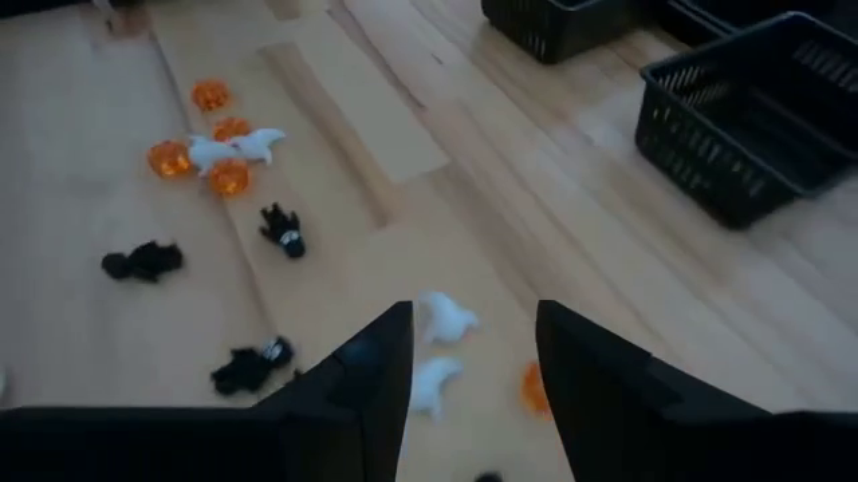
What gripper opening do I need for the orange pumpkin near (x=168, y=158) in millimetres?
21
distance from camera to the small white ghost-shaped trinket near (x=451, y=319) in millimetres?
209
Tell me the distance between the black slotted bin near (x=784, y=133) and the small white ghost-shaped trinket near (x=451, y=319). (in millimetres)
289
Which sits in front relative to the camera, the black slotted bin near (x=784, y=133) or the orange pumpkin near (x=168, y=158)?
orange pumpkin
